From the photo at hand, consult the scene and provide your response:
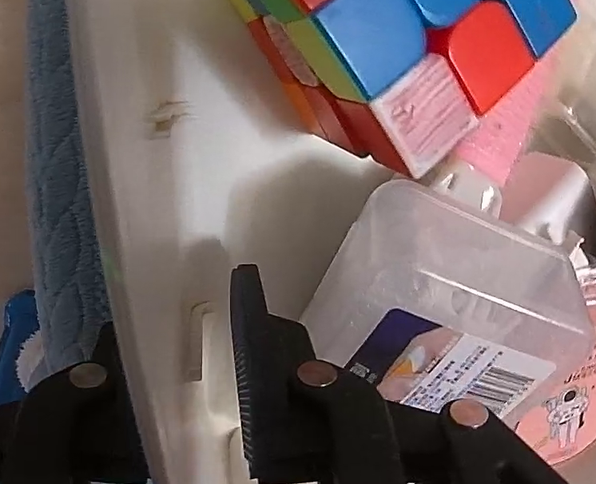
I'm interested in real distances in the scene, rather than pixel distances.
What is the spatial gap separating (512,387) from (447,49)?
92 mm

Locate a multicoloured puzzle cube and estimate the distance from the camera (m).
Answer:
[403,21], 0.093 m

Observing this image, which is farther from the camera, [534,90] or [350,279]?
[534,90]

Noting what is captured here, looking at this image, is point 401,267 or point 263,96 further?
point 263,96

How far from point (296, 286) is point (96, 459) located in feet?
0.37

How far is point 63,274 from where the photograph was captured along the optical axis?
16.0 cm

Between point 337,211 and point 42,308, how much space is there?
117 mm

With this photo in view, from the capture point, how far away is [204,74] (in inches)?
5.73

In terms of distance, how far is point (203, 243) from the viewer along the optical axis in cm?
16.3

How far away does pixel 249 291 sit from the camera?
0.11 meters

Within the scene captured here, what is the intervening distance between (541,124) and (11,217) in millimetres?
964

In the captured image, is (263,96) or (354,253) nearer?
(354,253)

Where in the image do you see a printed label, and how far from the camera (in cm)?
(469,374), 12.4 cm

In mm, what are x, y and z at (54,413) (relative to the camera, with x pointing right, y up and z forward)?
(-37, -29, 69)

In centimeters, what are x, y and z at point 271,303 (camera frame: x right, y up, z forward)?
(-0.9, -2.2, 17.7)

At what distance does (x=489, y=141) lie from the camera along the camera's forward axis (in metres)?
0.14

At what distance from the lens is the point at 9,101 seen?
0.79 meters

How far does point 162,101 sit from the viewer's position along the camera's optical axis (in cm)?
14.2

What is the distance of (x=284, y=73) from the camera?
0.460ft
